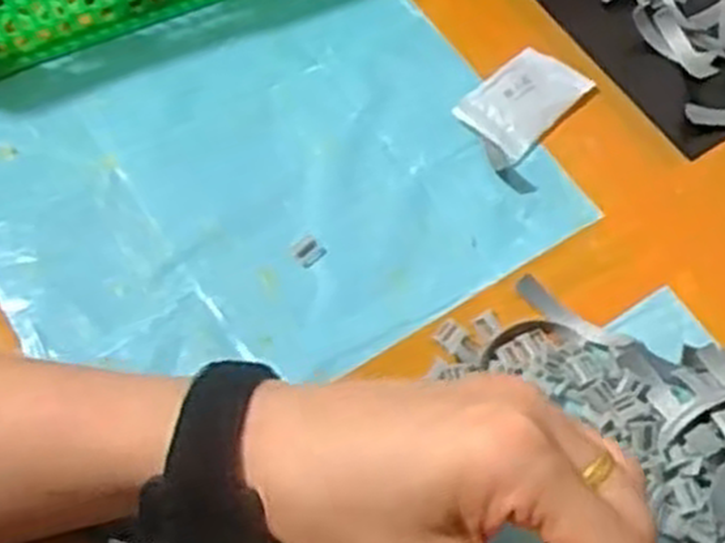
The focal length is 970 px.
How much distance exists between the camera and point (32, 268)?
418 mm

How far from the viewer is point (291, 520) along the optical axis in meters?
0.279

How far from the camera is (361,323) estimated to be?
410 mm

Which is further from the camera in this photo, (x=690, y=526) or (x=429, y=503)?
(x=690, y=526)

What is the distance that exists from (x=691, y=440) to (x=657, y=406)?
18mm

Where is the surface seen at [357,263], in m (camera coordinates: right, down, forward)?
(-0.002, -0.004, 0.426)

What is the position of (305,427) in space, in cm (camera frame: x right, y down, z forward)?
(-1.7, 4.6, 28.8)

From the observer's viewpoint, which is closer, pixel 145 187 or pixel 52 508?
pixel 52 508

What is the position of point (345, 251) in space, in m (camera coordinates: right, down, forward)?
(-0.007, -0.009, 0.428)

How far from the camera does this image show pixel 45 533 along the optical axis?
0.331m

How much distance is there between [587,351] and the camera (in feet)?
1.296

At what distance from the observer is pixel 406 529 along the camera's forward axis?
26.7 centimetres

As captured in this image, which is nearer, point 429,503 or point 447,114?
point 429,503

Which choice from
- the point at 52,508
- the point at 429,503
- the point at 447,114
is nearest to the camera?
the point at 429,503

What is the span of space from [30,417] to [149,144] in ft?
0.576

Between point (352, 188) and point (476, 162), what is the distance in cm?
5.9

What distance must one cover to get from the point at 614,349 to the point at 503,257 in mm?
63

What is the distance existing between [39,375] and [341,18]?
0.847ft

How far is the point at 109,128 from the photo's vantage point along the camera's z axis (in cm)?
45.7

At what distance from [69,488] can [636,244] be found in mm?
263

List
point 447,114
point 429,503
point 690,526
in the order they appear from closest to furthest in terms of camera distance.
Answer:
1. point 429,503
2. point 690,526
3. point 447,114

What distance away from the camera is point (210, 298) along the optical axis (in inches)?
16.22

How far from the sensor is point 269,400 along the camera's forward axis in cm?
30.2
